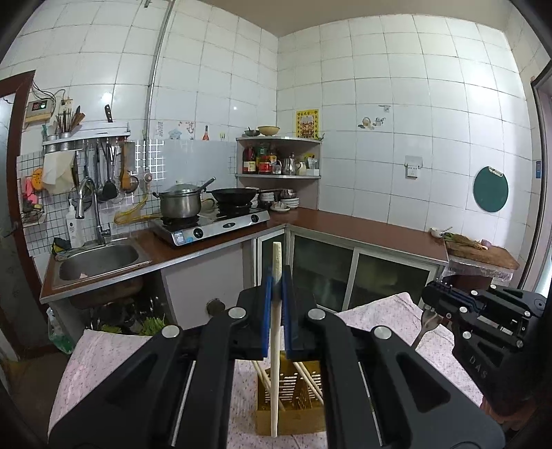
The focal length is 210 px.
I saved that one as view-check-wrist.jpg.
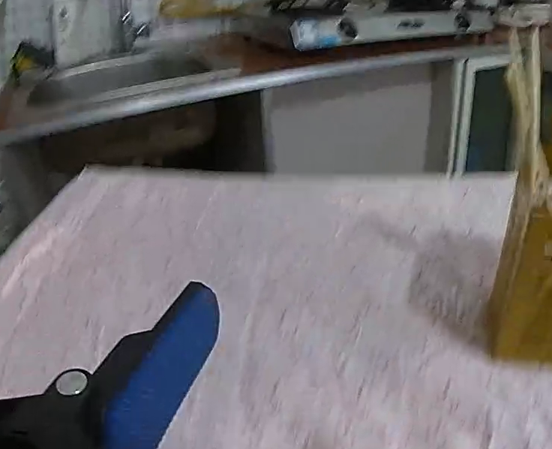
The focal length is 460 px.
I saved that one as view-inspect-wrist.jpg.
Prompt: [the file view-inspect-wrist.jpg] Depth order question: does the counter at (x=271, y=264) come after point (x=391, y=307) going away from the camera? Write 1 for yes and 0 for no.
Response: 1

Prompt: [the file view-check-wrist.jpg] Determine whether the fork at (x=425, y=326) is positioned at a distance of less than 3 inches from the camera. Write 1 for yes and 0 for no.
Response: 0

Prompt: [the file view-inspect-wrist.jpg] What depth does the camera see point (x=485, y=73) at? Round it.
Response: ~49 inches.

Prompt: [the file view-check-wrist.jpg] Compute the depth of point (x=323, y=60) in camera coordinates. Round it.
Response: ~63 inches.

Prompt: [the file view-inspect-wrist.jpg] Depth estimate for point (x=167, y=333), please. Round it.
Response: ~4 inches.

